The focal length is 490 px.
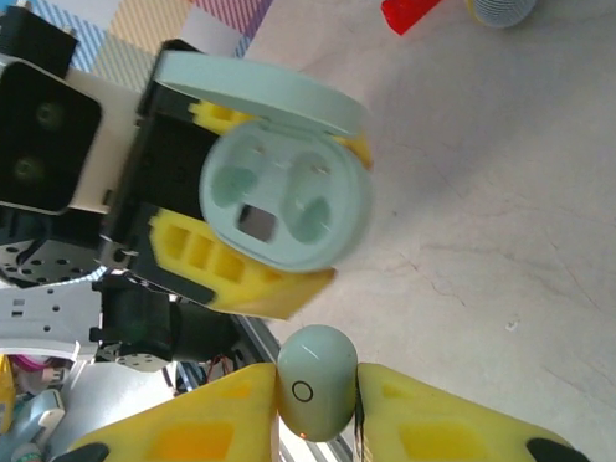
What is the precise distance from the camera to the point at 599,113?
1.050ft

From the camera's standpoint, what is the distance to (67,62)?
159 mm

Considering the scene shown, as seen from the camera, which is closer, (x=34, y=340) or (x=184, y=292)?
(x=184, y=292)

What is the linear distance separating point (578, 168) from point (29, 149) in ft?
1.048

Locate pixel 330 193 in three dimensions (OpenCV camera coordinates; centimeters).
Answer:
(0.6, -1.0, 13.1)

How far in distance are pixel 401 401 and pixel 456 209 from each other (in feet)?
1.072

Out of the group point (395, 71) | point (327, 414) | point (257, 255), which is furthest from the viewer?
point (395, 71)

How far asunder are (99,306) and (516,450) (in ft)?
1.421

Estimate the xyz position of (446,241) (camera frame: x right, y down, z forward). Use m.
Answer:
(0.108, 0.008, 0.382)

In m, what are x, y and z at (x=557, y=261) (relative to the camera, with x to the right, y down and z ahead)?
(0.164, 0.020, 0.320)

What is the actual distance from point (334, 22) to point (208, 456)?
54.6 cm

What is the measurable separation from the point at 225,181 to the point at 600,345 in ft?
0.847

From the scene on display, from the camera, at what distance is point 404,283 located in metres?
0.402

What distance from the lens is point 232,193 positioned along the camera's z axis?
152mm

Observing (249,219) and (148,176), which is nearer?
(249,219)

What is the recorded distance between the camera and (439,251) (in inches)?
15.19

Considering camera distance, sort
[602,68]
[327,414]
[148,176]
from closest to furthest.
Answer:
[327,414] < [148,176] < [602,68]

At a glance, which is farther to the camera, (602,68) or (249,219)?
(602,68)

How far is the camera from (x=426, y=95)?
428mm

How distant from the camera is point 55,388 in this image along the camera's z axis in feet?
2.744

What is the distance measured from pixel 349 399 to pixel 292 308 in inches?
2.79

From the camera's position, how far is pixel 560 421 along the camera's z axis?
299 millimetres

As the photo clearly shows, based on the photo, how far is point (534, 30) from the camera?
0.366 metres
